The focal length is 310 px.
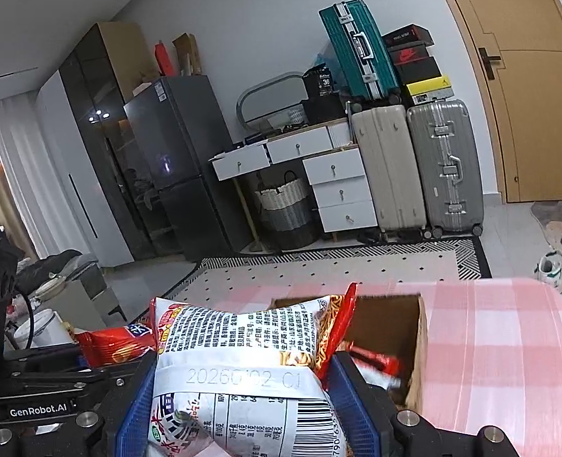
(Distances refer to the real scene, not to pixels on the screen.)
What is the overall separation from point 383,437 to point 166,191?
8.423 ft

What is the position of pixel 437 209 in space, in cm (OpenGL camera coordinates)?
(89.3, 13.6, -162.3)

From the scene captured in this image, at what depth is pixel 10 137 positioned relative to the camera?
244.0 centimetres

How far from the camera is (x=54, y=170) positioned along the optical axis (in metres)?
2.909

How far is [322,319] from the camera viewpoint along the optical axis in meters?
0.103

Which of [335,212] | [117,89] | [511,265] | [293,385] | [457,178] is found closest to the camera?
[293,385]

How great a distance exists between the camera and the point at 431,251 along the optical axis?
1532 mm

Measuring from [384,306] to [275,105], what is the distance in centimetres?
211.4

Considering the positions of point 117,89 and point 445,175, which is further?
point 117,89

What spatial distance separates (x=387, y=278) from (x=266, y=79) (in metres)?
1.689

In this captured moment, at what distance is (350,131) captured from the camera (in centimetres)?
174.9

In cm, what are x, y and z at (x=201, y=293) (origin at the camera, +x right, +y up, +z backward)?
(-51.2, -41.7, -194.3)

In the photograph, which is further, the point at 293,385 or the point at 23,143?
the point at 23,143

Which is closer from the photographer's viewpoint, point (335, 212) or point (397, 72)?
point (397, 72)

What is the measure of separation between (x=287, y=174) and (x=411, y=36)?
127.1cm

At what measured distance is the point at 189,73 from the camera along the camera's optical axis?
2.304 m

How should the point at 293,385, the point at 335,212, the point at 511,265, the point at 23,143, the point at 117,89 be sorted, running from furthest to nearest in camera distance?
the point at 23,143, the point at 117,89, the point at 335,212, the point at 511,265, the point at 293,385

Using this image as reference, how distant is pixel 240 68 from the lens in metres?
2.236

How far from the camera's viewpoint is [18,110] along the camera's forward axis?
248.5 cm

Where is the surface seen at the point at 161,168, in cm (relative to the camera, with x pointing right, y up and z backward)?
(-92.9, 49.9, -233.7)

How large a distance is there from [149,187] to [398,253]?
206.1 centimetres

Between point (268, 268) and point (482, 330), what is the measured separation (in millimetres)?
1671

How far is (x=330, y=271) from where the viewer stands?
1691 mm
